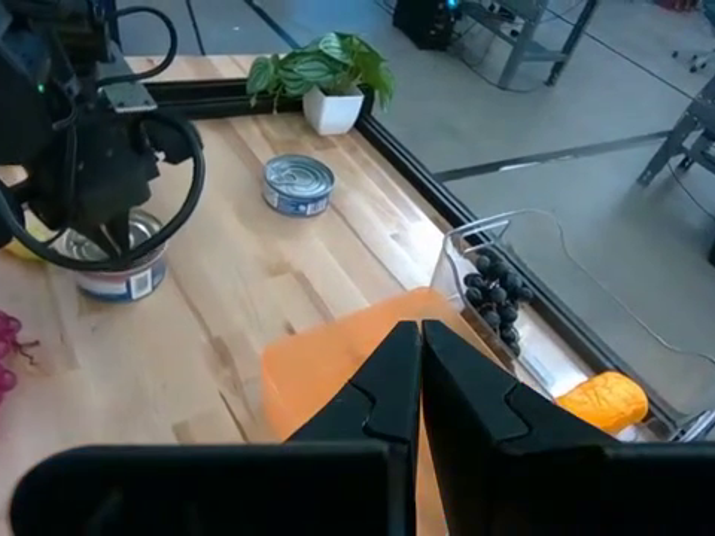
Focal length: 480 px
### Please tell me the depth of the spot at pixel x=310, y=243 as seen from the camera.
560 mm

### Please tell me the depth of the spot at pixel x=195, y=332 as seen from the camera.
443 mm

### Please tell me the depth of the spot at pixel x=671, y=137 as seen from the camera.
2653 mm

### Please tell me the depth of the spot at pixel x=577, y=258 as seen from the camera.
2146 mm

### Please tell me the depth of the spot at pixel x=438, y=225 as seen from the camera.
639 mm

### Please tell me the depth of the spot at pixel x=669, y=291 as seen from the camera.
2148 mm

